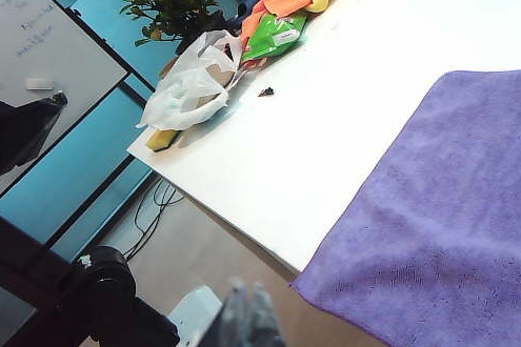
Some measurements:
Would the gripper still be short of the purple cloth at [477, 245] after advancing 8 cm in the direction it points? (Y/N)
Y.
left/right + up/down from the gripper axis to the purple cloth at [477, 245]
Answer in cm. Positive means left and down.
(-14.2, 19.8)
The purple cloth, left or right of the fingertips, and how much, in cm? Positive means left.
-14.2
